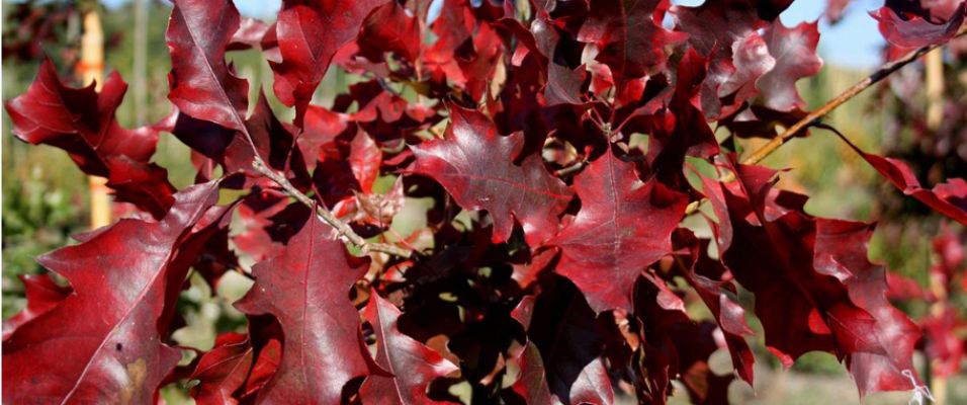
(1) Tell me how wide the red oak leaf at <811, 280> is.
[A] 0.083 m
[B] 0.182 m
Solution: A
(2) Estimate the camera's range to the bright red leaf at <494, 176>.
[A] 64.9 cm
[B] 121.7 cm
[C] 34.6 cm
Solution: A
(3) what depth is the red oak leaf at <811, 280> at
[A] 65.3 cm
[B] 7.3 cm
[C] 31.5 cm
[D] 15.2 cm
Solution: A
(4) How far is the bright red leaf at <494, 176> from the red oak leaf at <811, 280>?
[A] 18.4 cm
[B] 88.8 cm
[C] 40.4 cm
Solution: A
